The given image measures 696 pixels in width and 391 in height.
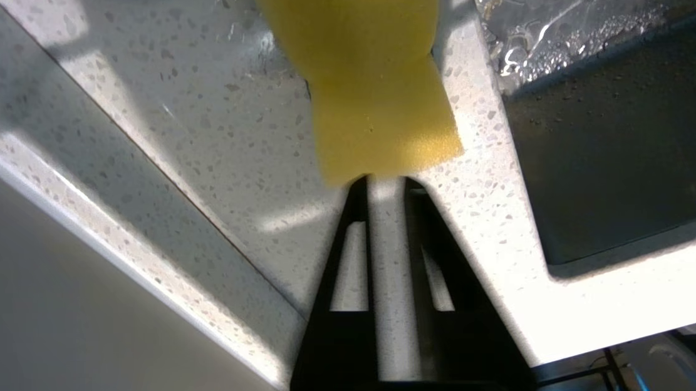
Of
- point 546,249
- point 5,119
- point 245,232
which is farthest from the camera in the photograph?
point 546,249

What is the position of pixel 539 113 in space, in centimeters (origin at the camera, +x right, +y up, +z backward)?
(18.2, 7.8, -38.5)

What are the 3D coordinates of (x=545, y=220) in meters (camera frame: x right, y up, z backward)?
(0.147, -0.019, -0.299)

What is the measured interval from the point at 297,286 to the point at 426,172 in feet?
0.35

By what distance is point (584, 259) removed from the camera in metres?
0.26

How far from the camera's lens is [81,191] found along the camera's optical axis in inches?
5.88

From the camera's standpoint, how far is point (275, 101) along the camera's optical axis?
0.17 metres

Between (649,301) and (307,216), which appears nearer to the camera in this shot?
(307,216)

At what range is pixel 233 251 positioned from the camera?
0.729 feet

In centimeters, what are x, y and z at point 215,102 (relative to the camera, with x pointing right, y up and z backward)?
(-5.5, 3.9, -17.3)

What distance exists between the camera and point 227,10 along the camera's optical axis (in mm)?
151

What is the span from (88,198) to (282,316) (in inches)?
5.15

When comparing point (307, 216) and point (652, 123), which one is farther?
point (652, 123)

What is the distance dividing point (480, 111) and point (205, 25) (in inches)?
4.62

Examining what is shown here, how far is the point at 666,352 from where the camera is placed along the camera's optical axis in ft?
1.50

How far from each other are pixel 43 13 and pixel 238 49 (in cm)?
6.8

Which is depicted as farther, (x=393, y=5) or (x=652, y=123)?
(x=652, y=123)

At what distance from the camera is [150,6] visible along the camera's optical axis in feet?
0.49

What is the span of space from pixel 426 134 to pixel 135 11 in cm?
11.7

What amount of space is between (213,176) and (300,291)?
0.10 m

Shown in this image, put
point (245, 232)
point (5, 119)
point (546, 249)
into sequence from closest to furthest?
point (5, 119) → point (245, 232) → point (546, 249)

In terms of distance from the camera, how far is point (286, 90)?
17.2 centimetres

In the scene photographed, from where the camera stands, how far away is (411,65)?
0.15 meters
